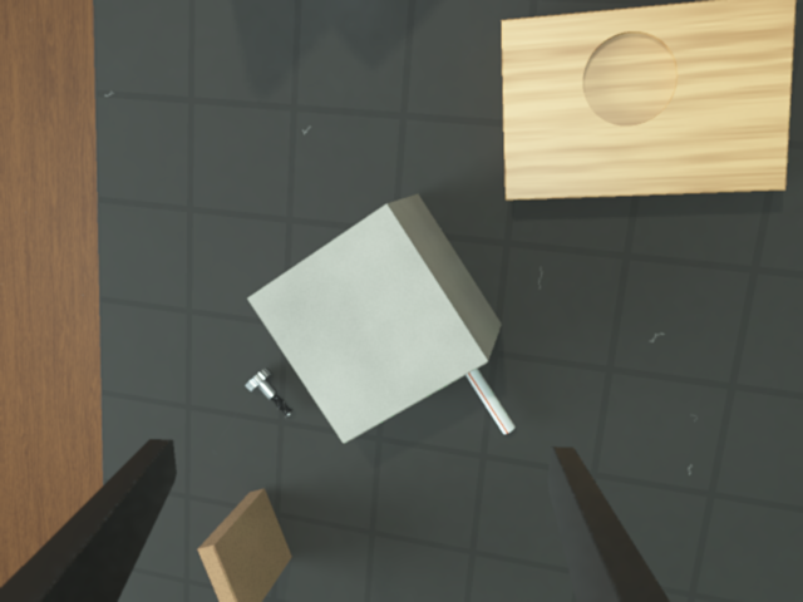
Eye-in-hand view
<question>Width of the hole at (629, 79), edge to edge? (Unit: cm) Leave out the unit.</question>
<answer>3.6</answer>
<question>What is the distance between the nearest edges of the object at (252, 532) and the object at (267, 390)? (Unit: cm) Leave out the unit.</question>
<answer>4.9</answer>
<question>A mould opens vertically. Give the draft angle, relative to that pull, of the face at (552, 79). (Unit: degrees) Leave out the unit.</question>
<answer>90</answer>
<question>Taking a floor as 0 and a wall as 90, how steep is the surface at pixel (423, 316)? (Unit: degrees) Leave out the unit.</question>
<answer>0</answer>
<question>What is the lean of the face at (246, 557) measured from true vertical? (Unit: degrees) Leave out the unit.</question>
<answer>0</answer>
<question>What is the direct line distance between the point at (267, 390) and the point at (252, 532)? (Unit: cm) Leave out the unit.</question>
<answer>7.4</answer>
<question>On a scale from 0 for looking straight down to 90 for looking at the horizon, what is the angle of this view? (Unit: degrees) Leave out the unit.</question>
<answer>18</answer>
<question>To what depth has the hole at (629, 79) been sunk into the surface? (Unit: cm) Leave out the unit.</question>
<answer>0.5</answer>
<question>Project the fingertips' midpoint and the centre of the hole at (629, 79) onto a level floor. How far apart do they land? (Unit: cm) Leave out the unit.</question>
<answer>10.5</answer>
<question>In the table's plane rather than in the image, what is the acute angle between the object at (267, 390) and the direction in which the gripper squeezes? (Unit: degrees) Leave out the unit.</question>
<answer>46</answer>
